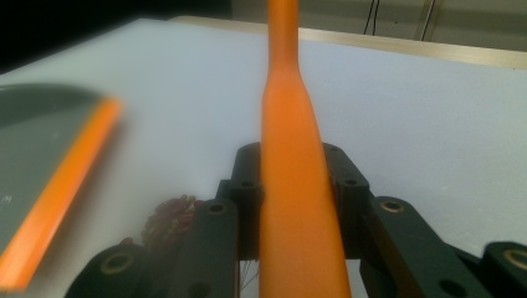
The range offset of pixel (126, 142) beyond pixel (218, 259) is 0.188 meters.
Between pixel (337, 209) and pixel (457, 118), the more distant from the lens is pixel (457, 118).
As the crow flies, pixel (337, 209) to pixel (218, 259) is 0.040 meters.
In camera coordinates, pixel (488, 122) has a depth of 0.218 meters.
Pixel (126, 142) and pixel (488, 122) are 0.308 meters apart.
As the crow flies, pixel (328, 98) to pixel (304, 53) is 0.110 meters.
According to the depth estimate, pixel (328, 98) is 0.264 meters from the camera.
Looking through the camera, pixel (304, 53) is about 0.346 meters away.
